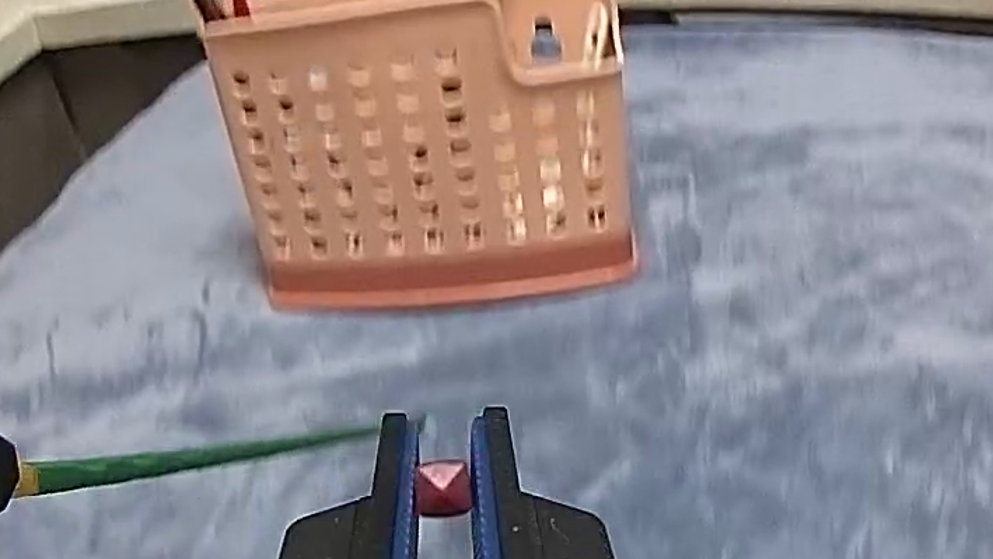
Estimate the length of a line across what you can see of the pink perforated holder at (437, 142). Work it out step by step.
Real size ~ 18.2 cm
Opposite edges: (233, 159), (626, 117)
Apparent size = sqrt((626 - 233)**2 + (159 - 117)**2) = 395 px
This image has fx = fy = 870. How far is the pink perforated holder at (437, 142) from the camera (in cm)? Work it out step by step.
Depth = focal length * real size / apparent size = 870 * 18.2 / 395 = 40.1 cm
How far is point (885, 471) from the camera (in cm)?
28.9
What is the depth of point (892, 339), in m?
0.34
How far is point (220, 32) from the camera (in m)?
0.37
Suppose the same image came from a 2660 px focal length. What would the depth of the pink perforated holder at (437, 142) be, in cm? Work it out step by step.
Depth = focal length * real size / apparent size = 2660 * 18.2 / 395 = 122.6 cm
